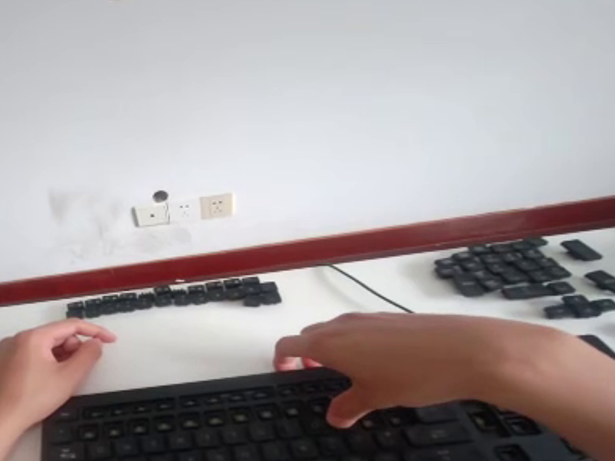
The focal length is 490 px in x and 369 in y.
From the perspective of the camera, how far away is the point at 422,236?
5.384ft

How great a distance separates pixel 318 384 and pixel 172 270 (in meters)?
1.04

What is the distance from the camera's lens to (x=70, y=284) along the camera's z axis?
4.587 ft

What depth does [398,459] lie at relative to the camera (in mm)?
314

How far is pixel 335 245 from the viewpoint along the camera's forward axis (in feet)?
4.84

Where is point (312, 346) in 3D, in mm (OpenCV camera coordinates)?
(6, 95, 314)

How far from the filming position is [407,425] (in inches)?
13.33

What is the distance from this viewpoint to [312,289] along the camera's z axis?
484 mm

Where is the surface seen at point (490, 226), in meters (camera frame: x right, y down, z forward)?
(0.521, 0.006, 1.770)

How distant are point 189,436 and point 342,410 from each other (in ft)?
0.35

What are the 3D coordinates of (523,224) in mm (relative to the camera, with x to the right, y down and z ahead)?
(615, 0, 1799)

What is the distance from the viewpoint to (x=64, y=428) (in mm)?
300

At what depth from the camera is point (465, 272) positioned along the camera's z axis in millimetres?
520

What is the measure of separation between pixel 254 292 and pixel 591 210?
64.49 inches

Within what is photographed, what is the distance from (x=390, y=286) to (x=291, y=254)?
0.92 metres

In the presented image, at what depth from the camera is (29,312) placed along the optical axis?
43.5 centimetres

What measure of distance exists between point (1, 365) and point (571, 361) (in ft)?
1.13

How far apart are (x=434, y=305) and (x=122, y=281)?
107.9 centimetres
